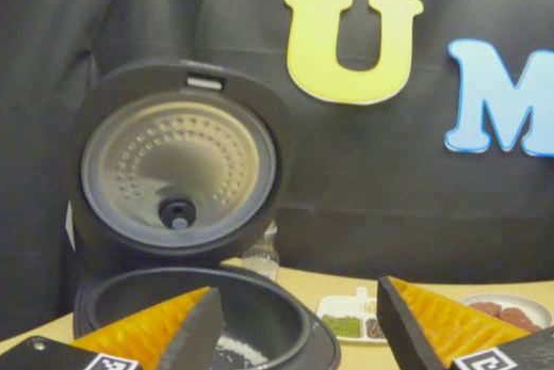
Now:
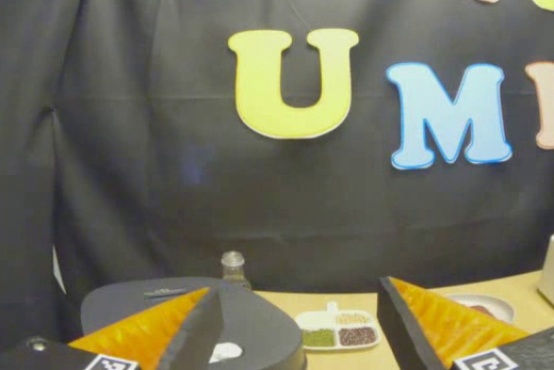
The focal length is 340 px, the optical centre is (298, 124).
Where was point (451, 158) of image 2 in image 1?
[507, 146]
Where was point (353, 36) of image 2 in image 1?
[417, 4]
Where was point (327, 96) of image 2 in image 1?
[385, 62]
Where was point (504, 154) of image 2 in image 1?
out of view
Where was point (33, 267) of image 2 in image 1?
[45, 218]
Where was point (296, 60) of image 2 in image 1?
[356, 22]
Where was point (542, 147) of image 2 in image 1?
out of view
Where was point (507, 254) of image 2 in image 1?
[551, 256]
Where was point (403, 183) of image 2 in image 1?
[454, 167]
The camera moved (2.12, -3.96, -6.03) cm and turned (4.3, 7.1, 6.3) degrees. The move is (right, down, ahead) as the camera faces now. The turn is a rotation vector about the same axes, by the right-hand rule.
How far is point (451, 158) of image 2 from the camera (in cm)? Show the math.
In image 1: (507, 146)
Lens distortion: too large to triangulate
Depth ≈ 87.4 cm
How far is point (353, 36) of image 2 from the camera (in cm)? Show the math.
In image 1: (417, 4)
Lens distortion: too large to triangulate
Depth ≈ 90.1 cm
